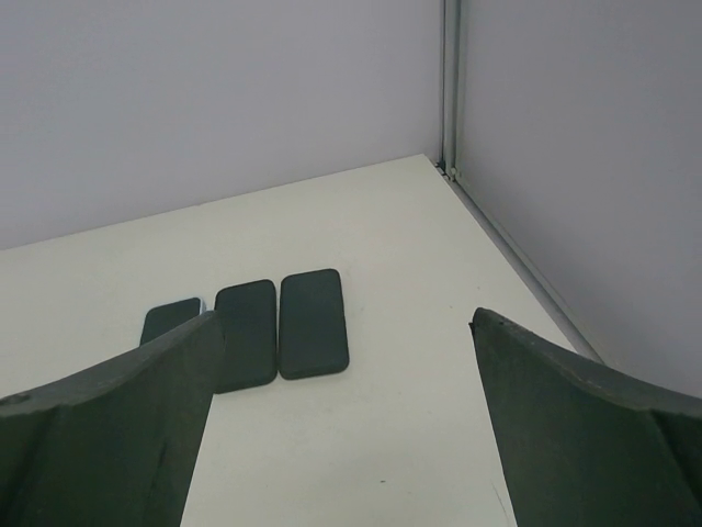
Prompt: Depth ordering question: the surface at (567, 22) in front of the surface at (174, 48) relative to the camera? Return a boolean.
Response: true

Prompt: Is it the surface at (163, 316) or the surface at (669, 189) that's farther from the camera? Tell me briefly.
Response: The surface at (163, 316) sits farther back.

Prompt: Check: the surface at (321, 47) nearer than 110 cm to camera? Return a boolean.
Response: true

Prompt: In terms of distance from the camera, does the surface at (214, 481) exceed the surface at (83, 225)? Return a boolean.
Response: false

